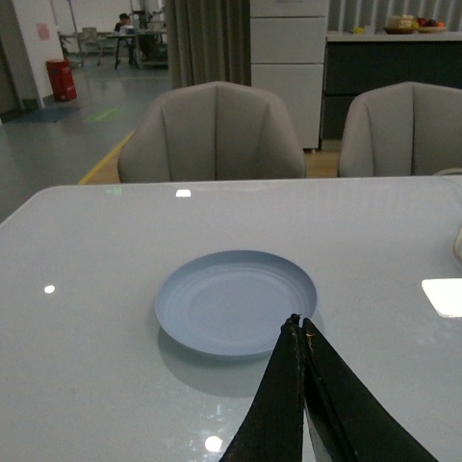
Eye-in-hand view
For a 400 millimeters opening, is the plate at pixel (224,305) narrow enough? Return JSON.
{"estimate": true}

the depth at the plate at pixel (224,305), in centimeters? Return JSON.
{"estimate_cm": 48.5}

